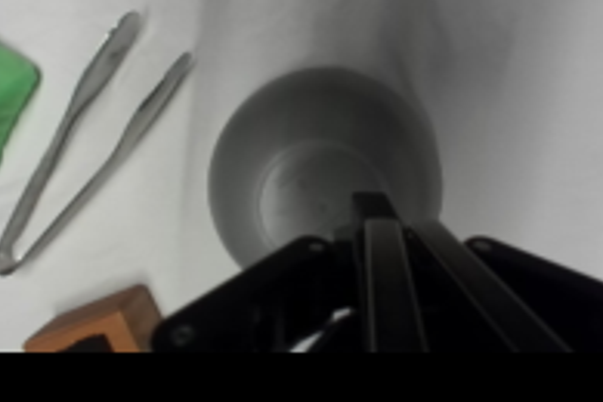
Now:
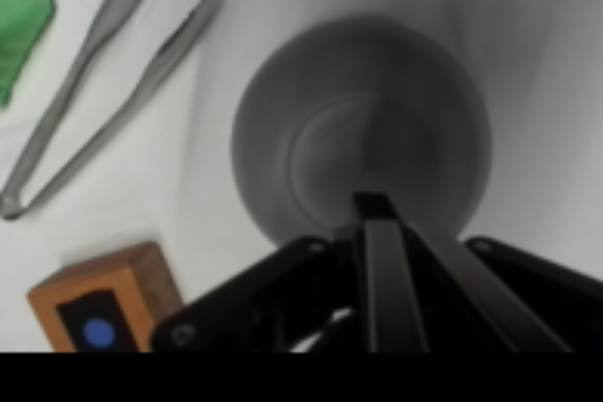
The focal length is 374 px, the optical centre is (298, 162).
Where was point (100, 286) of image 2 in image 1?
[93, 331]
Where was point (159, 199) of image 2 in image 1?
[145, 243]
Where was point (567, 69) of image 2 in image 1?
[501, 101]
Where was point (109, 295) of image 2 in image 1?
[102, 340]
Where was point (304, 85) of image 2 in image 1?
[268, 135]
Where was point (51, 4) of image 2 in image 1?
[36, 73]
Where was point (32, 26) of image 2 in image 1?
[20, 94]
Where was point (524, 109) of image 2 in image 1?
[468, 139]
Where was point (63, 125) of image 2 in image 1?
[52, 181]
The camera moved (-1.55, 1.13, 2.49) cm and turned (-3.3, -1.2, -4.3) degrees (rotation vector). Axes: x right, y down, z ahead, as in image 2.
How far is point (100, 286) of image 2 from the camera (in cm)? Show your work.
Match in image 1: (93, 331)
Lens distortion: small
Without the rotation = (93, 331) rotated by (3.3, 1.2, 4.3) degrees = (97, 289)
Shift in x = 97 − 100 = -3 px, too small to triangulate
Estimated depth ≈ 26.0 cm
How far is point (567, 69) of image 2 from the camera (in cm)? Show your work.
Match in image 1: (501, 101)
Lens distortion: small
Without the rotation = (501, 101) rotated by (3.3, 1.2, 4.3) degrees = (518, 94)
Shift in x = 518 − 567 = -49 px
Pixels from centre = 518 − 298 = 220 px
Depth = (focal length × move right − pixels from centre × move ahead) / shift = (374 × (-1.55) − 220 × 2.49) / (-49) = (-579.7 − 547.8) / (-49) = -1127.5 / (-49) = 23.0 cm
